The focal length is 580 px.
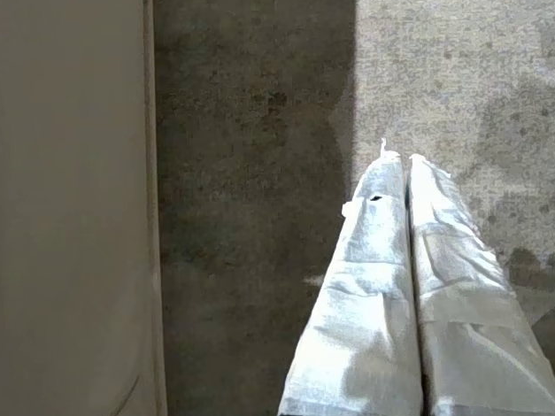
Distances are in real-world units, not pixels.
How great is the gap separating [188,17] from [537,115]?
0.33 m

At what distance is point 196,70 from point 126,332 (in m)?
0.27

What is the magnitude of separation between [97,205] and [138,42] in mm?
108

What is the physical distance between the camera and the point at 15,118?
215 mm

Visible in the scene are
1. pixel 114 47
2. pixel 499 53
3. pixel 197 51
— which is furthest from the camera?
pixel 197 51

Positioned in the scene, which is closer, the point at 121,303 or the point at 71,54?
the point at 71,54

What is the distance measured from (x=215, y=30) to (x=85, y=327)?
323 millimetres

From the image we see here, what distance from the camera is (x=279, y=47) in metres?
0.52

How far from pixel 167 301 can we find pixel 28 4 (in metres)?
0.39

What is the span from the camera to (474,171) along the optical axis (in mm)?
504

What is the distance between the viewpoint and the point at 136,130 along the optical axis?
345 mm

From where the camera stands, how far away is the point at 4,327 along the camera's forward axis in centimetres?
21.6

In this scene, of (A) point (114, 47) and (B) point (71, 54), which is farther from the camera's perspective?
(A) point (114, 47)

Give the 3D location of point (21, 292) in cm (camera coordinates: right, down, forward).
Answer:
(-9.5, 3.2, 22.7)

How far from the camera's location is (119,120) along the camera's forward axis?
31.7 cm

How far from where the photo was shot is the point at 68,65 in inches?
9.99

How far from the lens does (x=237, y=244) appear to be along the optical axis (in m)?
0.55

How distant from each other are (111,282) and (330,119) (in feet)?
0.88

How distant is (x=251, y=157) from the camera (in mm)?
535

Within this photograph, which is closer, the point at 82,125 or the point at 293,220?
the point at 82,125

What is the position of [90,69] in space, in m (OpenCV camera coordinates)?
(-0.086, -0.065, 0.279)

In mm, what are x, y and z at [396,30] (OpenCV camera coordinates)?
(106, -158, 497)

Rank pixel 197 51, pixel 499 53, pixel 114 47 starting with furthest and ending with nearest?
pixel 197 51, pixel 499 53, pixel 114 47
